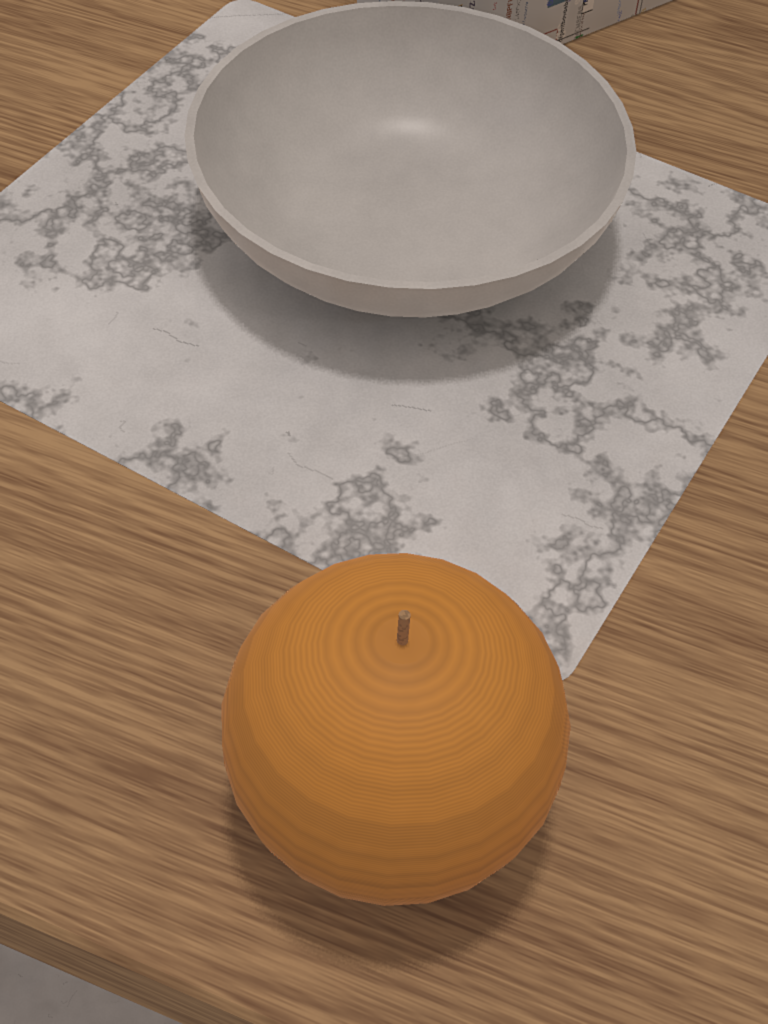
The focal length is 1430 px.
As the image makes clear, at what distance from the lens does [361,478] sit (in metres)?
0.43

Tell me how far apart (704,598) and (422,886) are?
0.14 m

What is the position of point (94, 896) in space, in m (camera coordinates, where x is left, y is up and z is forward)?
(0.071, -0.095, 0.352)

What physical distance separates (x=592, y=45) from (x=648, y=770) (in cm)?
32.2

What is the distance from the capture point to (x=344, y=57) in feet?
1.71

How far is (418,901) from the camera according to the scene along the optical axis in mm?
326

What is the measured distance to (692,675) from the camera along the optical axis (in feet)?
1.30

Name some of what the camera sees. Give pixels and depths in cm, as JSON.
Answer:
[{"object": "bowl", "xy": [409, 156], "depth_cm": 52.1}]

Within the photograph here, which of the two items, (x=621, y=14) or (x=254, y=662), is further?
(x=621, y=14)

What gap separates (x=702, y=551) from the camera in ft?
1.39

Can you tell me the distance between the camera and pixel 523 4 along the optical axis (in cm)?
54.3

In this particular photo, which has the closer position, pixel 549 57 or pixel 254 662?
pixel 254 662

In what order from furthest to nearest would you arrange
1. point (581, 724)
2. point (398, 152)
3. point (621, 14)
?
point (621, 14), point (398, 152), point (581, 724)

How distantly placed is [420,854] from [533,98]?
12.09 inches

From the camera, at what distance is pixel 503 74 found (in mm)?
518

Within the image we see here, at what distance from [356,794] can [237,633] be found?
0.352ft

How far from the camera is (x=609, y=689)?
0.39 meters

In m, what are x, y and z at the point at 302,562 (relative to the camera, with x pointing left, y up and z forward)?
(0.024, -0.015, 0.415)
